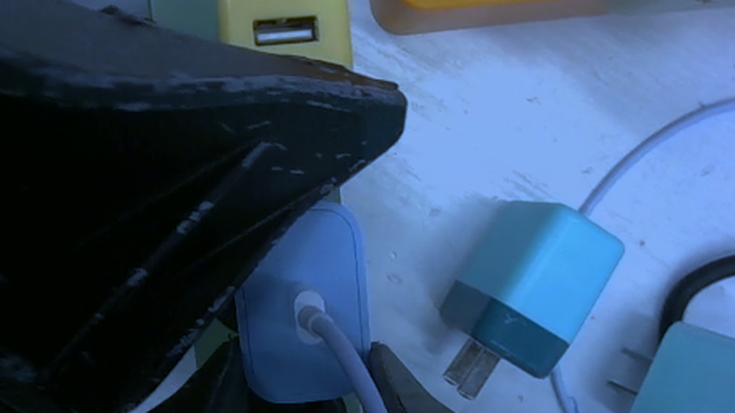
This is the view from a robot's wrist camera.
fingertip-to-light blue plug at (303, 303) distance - 22mm.
